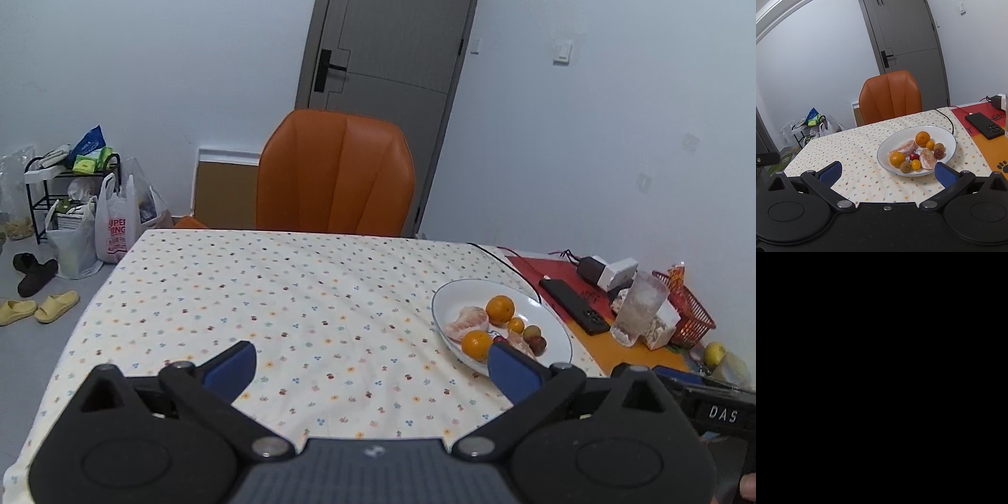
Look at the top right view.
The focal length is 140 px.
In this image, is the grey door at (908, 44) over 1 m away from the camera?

yes

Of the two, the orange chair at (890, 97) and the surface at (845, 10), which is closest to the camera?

the orange chair at (890, 97)

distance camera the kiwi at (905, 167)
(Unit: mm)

about 323 mm

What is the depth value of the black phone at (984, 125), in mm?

about 385 mm

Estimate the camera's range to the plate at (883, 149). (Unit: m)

about 0.404 m

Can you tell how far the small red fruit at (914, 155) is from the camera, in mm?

about 350 mm

